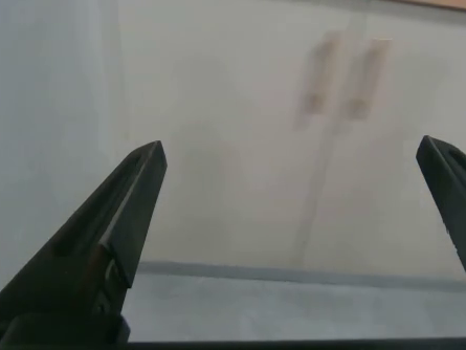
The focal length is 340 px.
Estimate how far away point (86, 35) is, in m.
0.515
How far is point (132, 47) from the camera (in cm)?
53.5
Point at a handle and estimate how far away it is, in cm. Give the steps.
Location: (375, 56)
Opposite edges: (356, 119), (380, 38)
Apparent size = sqrt((380 - 356)^2 + (119 - 38)^2) = 84 px
Real size ≈ 14.0 cm
Depth = focal length * real size / apparent size = 340 * 14.0 / 84 = 56.7 cm
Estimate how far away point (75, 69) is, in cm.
49.8
